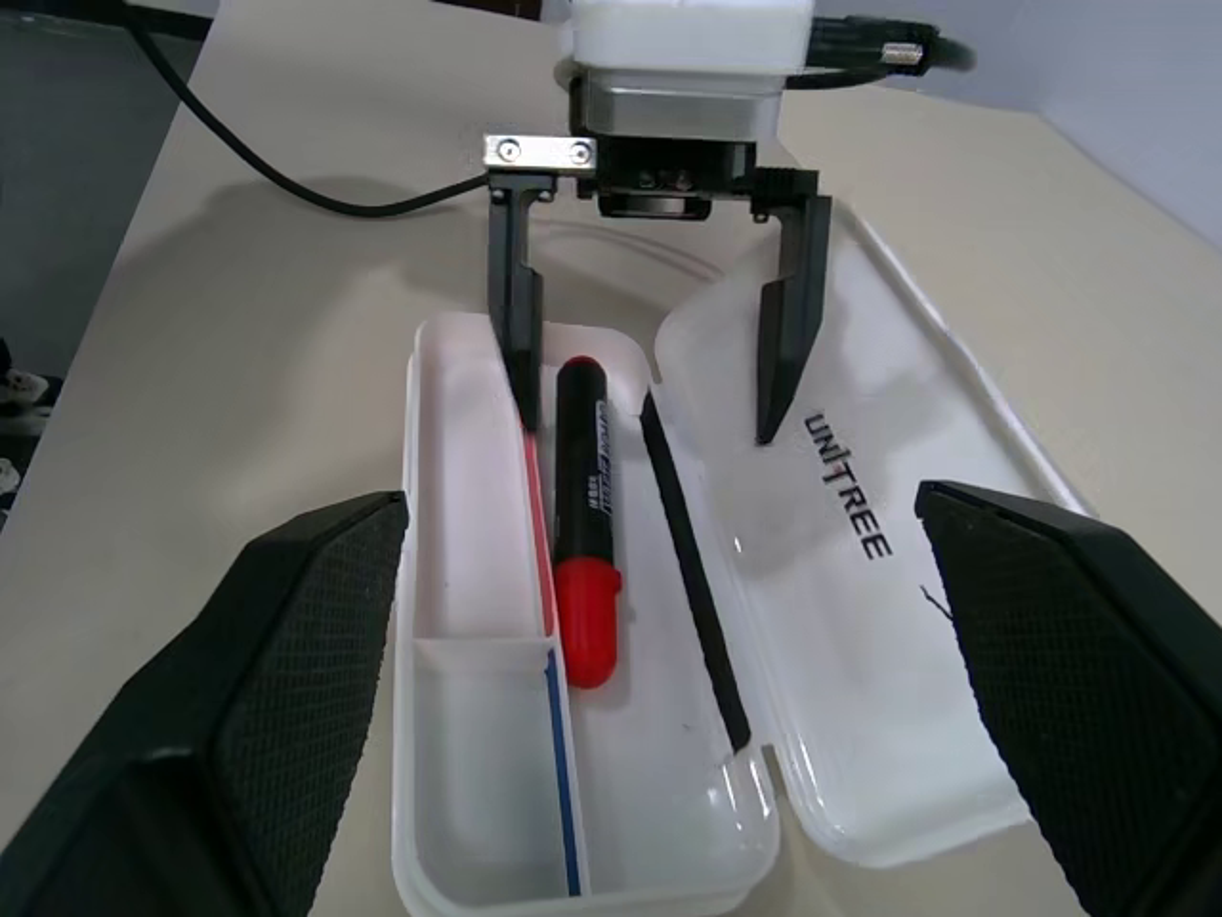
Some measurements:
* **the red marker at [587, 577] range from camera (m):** 0.213
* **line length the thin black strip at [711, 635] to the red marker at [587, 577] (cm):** 4.1
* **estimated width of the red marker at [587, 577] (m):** 0.017
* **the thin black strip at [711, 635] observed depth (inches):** 8.7
